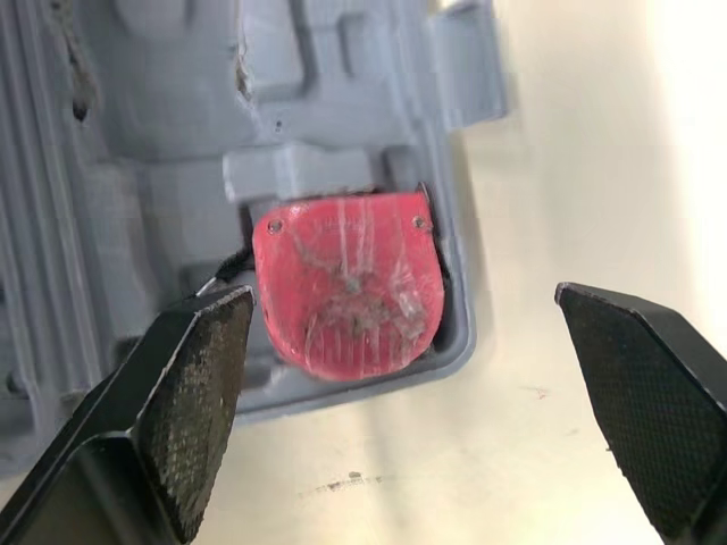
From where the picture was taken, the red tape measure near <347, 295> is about 5 in away.
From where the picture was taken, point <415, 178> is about 6 in away.
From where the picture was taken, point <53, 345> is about 5 in away.
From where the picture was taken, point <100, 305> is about 5 in away.
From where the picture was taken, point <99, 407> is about 2 in away.
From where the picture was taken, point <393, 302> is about 6 in away.
